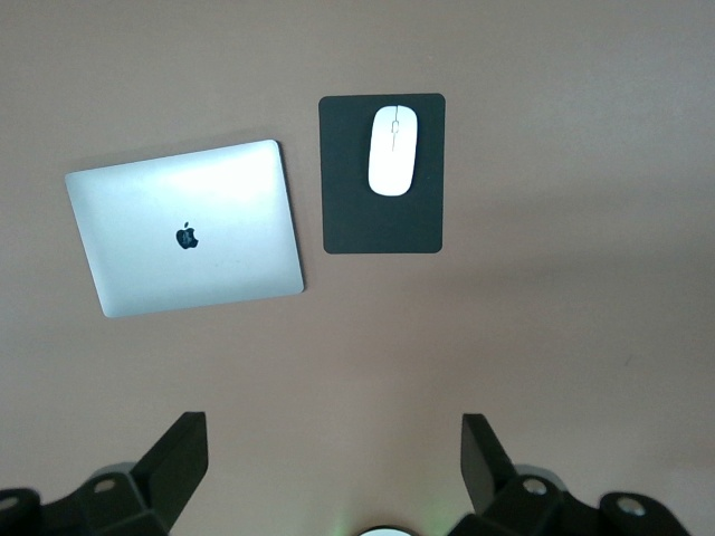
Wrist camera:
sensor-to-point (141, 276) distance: 62.0 cm
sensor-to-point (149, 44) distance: 55.6 cm
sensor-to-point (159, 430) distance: 68.0 cm
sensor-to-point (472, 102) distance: 55.3 cm
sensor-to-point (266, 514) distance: 70.8 cm
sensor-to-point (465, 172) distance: 57.3 cm
